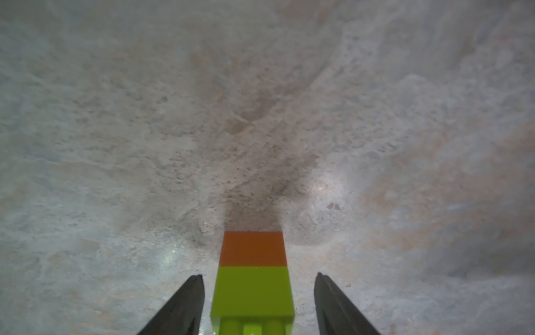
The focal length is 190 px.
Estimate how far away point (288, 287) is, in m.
0.077
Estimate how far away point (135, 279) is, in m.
0.115
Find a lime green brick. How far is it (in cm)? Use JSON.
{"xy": [252, 290], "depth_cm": 7.6}
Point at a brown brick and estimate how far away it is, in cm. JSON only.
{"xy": [253, 249], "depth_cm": 8.9}
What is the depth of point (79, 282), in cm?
11.7
